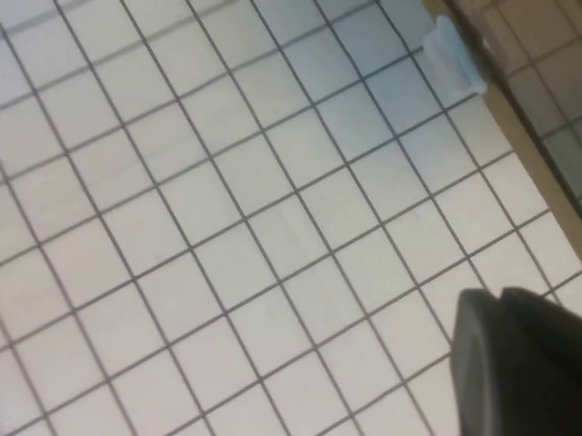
Find the real distance, not the image one, between the surface at (321, 282) and the surface at (348, 314). Give it in inches. Tell me briefly. I get 1.1 in.
What is the depth value of the surface at (492, 197)? Give it in inches. Tell me briefly. 15.4 in, roughly.
What's the as-the-crow-flies distance from the surface at (441, 331) to the surface at (165, 377)? Give it in inches. Tell me briefly. Roughly 7.4 in in a straight line.
please estimate depth for the surface at (165, 377)
Give it in inches. Tell me briefly. Somewhere near 14.1 in.
Tell me the distance between the surface at (165, 204) and the surface at (224, 187). Give it in inches. Tell me briefly. ~1.6 in
From this vantage point, how far off is the surface at (441, 331)? Give it in inches. Tell me briefly. That's 14.8 in.
